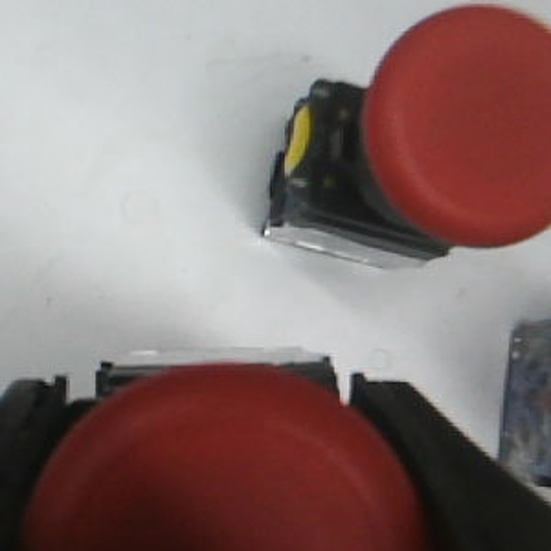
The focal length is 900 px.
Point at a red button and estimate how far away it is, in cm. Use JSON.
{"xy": [482, 111], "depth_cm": 14.1}
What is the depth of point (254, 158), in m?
0.212
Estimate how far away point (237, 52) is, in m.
0.214
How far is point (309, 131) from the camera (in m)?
0.176
